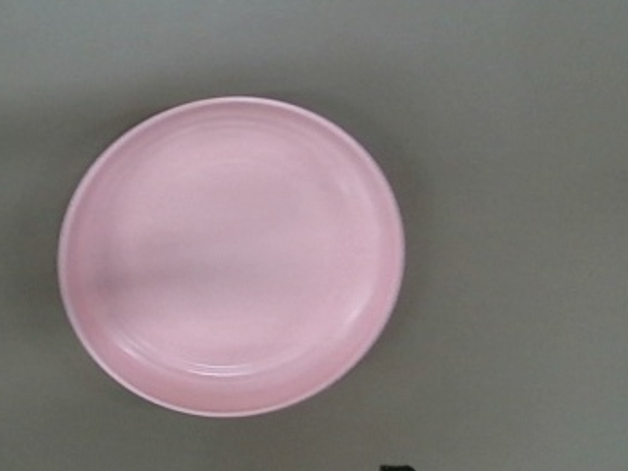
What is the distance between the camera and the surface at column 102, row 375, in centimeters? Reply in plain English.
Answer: The range from the camera to the surface at column 102, row 375 is 43.5 centimetres.
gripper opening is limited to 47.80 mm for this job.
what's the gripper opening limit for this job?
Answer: the gripper opening limit is 47.80 mm.
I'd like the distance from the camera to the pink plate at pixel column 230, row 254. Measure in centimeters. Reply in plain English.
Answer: The range from the camera to the pink plate at pixel column 230, row 254 is 42.3 centimetres.
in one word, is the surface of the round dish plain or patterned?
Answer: plain
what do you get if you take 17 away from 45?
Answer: it's 28
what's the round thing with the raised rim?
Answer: a pink plate
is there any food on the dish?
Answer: no, it's empty
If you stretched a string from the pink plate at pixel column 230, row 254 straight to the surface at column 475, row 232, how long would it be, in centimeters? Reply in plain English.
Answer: Measured point to point, the pink plate at pixel column 230, row 254 and the surface at column 475, row 232 are 15.4 centimetres apart.
